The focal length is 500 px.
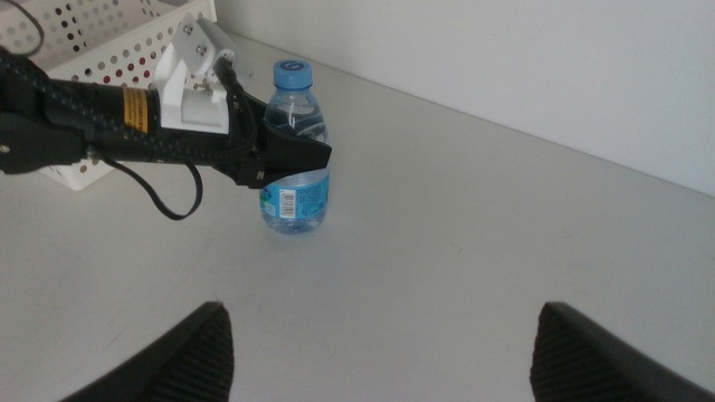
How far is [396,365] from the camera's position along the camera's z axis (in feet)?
1.29

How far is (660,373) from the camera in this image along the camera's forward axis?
0.08m

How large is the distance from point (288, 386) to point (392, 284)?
0.13 m

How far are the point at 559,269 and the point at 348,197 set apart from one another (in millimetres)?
219

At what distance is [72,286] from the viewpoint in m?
0.46

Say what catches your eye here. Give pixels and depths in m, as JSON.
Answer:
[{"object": "blue cap", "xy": [293, 74], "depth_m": 0.396}]

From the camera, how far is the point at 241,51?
80.6 centimetres

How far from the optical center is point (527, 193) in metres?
0.54

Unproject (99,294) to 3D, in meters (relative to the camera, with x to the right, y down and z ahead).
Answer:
(-0.223, 0.081, 0.453)

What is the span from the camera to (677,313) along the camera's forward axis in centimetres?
41.8

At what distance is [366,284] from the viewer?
0.45 metres

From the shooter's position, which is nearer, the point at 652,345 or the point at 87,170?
the point at 652,345

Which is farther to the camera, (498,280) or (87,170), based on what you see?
(87,170)

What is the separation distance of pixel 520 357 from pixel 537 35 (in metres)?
0.33

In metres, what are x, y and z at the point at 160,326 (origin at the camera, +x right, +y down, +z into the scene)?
(-0.159, 0.104, 0.425)

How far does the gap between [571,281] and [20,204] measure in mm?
563

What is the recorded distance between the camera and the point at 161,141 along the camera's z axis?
1.152 feet

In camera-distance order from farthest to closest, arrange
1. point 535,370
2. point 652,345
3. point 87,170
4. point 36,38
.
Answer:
point 36,38
point 87,170
point 652,345
point 535,370
